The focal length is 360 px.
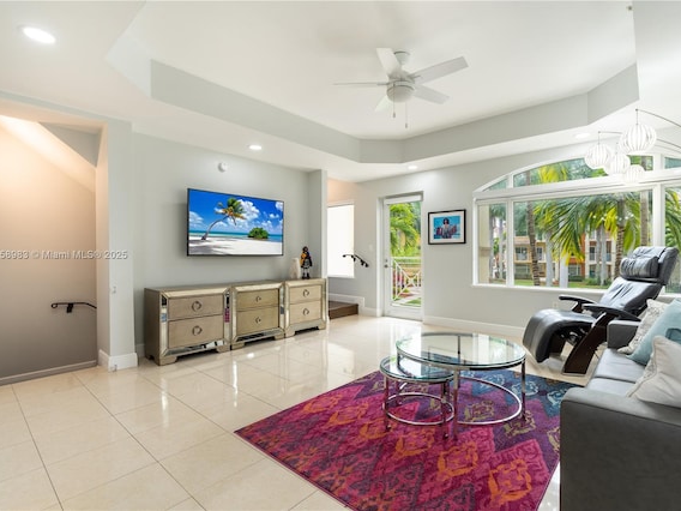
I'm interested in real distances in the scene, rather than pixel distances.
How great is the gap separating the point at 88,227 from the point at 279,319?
2.47 metres

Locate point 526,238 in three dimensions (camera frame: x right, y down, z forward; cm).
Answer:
(256, -24, 474)

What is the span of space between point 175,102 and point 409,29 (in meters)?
2.14

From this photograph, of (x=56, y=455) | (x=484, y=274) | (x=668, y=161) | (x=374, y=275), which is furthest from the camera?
(x=374, y=275)

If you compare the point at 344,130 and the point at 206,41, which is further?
the point at 344,130

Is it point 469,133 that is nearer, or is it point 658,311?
point 658,311

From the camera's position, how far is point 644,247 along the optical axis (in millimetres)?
3464

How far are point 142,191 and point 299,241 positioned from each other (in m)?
2.31

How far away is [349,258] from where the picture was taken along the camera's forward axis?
22.3ft

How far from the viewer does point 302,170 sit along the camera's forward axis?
5.72m

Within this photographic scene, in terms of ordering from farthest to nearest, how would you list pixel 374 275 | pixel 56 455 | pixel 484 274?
pixel 374 275
pixel 484 274
pixel 56 455

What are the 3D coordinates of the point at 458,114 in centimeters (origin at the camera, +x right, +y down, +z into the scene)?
(142, -169, 418)

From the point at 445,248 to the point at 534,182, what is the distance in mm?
1507

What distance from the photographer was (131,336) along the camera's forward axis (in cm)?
369

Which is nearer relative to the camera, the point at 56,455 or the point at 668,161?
the point at 56,455

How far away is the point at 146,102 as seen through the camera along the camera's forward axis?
10.6 ft

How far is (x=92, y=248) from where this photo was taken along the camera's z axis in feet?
14.0

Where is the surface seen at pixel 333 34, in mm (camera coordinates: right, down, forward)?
(-44, -1670, 2687)

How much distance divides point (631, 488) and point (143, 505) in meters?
1.94

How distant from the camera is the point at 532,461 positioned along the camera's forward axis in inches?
73.8

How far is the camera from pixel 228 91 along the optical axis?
3.68 metres

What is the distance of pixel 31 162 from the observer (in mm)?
3975

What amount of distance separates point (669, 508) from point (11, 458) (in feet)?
9.96
